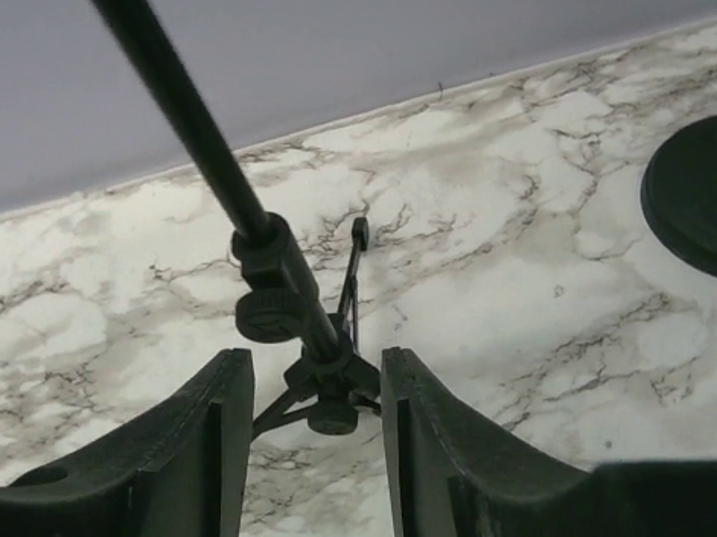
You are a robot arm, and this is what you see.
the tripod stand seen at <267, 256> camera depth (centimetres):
18
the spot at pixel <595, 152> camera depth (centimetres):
37
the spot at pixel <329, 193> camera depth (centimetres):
40
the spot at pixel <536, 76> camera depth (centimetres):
42
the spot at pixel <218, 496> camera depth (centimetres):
11
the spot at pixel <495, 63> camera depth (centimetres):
42
